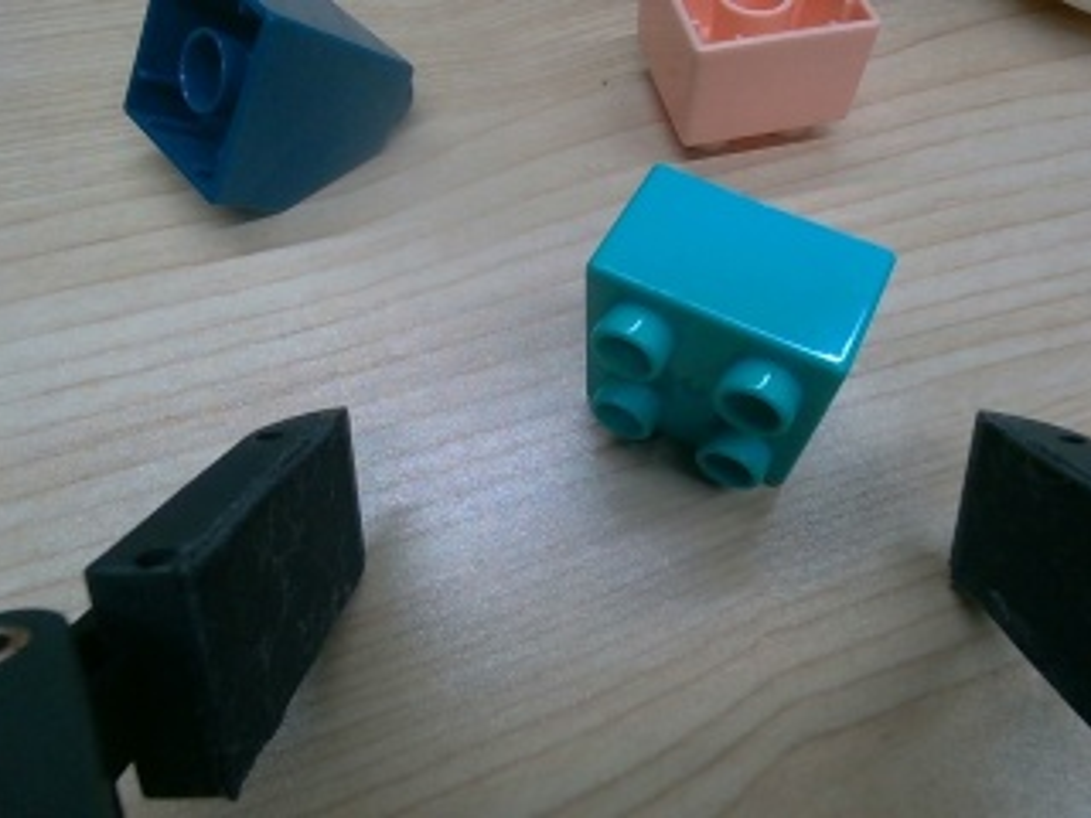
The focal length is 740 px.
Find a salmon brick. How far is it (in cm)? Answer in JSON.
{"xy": [755, 63], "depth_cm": 12.0}
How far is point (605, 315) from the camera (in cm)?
9.1
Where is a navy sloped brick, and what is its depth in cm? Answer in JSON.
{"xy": [260, 103], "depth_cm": 11.5}
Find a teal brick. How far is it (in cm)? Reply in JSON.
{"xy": [738, 345], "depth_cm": 8.4}
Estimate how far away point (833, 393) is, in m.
0.08
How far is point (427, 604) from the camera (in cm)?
9.9
